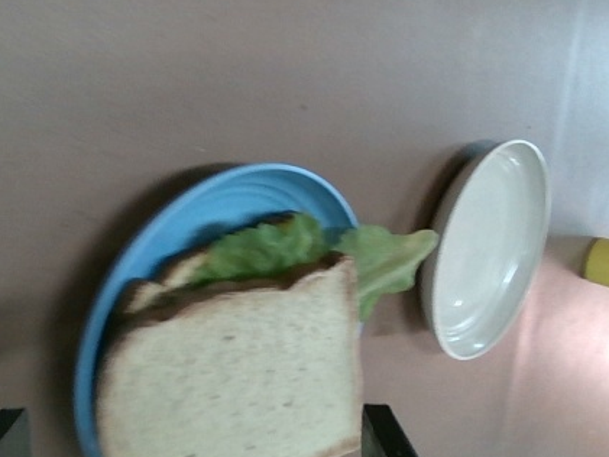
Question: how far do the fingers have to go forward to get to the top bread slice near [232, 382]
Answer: 0.113m

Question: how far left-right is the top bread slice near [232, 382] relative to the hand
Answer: 0.009m to the right

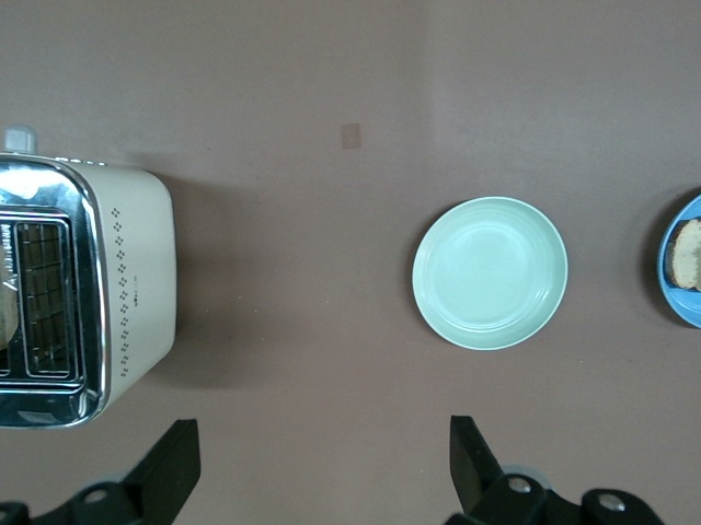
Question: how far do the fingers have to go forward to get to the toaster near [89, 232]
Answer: 0.202m

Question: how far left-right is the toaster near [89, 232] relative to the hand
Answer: 0.216m to the left

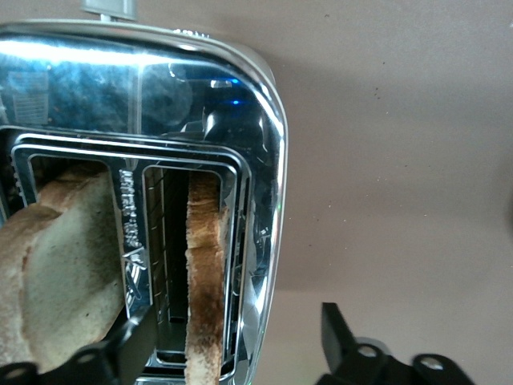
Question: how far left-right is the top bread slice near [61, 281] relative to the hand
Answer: 0.083m to the left

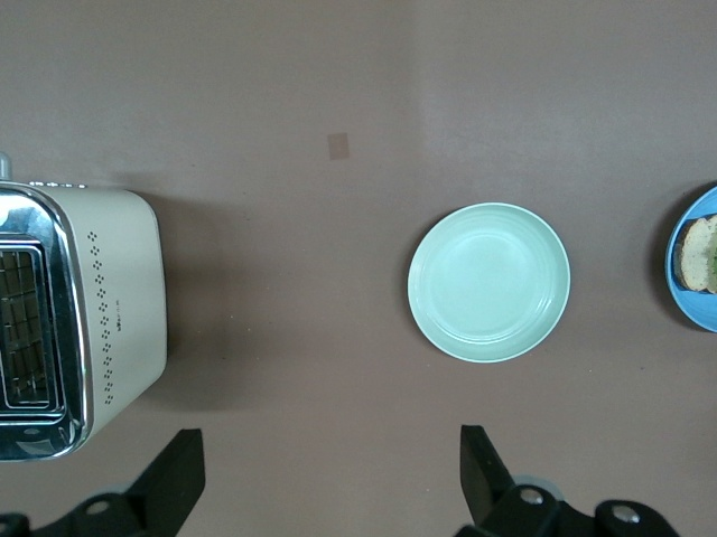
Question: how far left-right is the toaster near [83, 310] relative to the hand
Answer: 0.232m to the left

